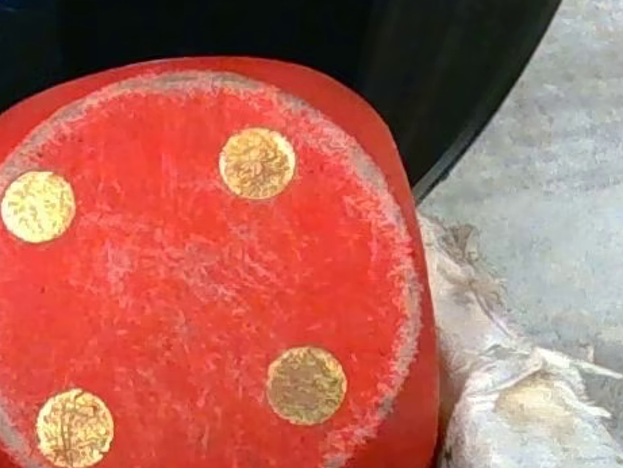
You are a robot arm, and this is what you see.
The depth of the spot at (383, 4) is 397 millimetres.
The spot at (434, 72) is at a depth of 383 millimetres.
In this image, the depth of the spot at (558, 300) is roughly 844 millimetres.
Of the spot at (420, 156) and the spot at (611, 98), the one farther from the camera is the spot at (611, 98).
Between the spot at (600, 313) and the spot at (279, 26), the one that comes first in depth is the spot at (279, 26).
